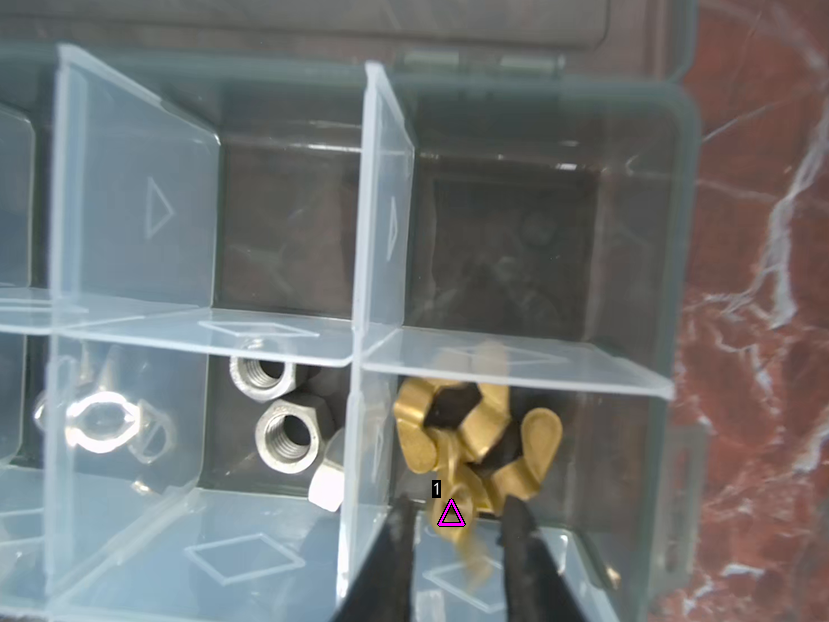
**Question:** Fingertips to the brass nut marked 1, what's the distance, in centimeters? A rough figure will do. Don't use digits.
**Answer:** four centimetres

